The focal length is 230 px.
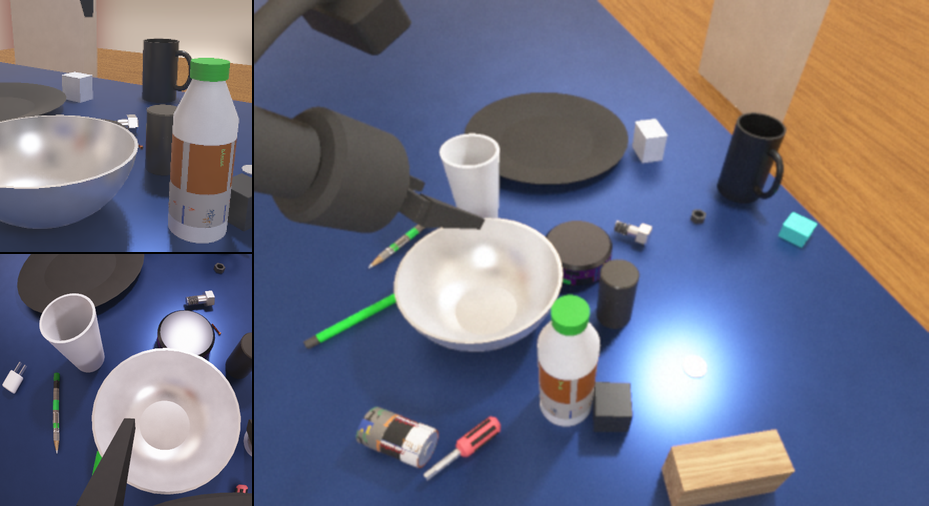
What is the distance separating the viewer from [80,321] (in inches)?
12.19

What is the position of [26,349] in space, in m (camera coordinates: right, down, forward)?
(-0.174, -0.052, 0.379)

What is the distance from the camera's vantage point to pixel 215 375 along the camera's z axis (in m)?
0.269

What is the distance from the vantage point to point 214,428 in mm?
281

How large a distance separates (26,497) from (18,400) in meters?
0.149

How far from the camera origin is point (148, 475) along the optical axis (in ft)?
0.867

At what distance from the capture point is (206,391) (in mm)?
293

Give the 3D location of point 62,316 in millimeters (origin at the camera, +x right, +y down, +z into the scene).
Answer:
(-84, -81, 289)

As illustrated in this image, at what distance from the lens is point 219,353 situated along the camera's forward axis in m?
0.340

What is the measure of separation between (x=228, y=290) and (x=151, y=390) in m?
0.244

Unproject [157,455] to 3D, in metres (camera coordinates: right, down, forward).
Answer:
(0.040, 0.101, 0.295)

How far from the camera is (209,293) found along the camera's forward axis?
0.350m

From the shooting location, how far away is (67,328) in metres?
0.311

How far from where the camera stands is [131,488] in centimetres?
29.1
